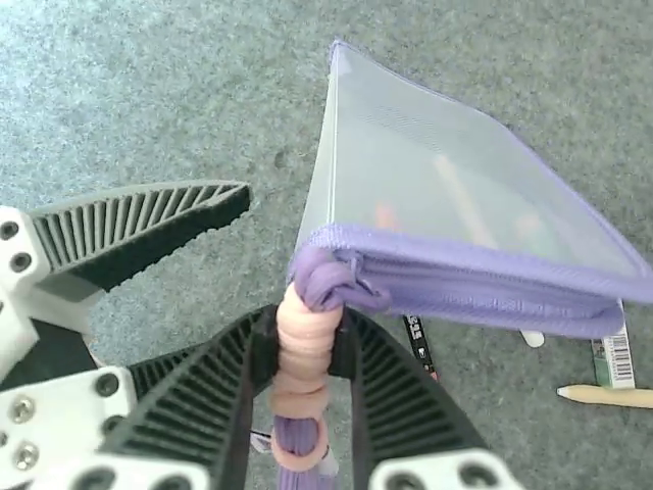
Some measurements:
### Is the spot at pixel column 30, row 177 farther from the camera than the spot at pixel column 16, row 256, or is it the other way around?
spot at pixel column 30, row 177

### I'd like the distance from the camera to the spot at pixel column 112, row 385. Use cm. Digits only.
11.6

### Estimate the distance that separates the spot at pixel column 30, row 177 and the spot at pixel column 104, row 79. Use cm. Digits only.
8.8

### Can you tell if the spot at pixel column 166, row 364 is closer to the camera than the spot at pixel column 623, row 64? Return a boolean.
true

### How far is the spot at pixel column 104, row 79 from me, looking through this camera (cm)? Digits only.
33.8

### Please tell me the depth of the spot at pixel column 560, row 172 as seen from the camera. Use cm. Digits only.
31.9

